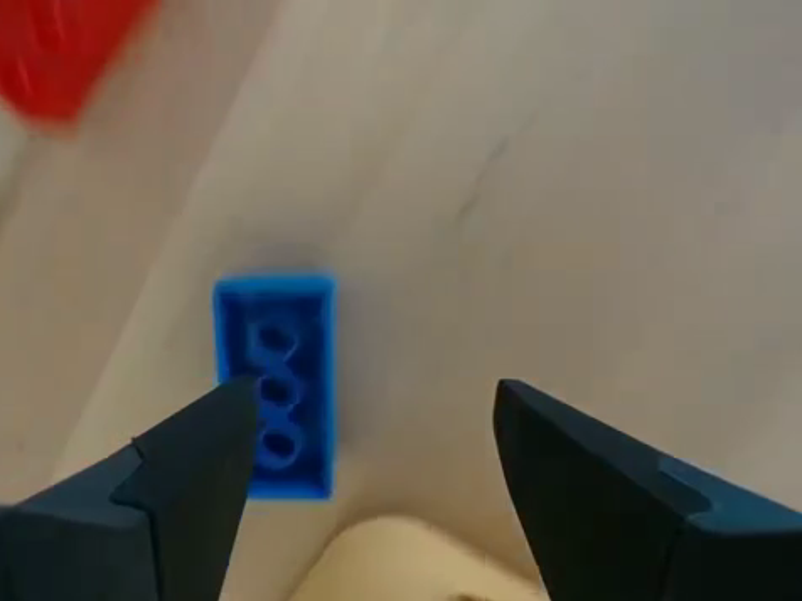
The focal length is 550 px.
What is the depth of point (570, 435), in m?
0.078
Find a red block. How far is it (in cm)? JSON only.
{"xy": [37, 47], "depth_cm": 13.6}
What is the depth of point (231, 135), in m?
0.159
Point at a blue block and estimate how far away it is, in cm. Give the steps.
Position in the image: (273, 308)
Opposite edges: (274, 275), (274, 499)
Apparent span = 499 - 275 = 224 px
True span ~ 6.7 cm
Depth = focal length * true span / apparent span = 550 * 6.7 / 224 = 16.5 cm
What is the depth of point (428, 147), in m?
0.158
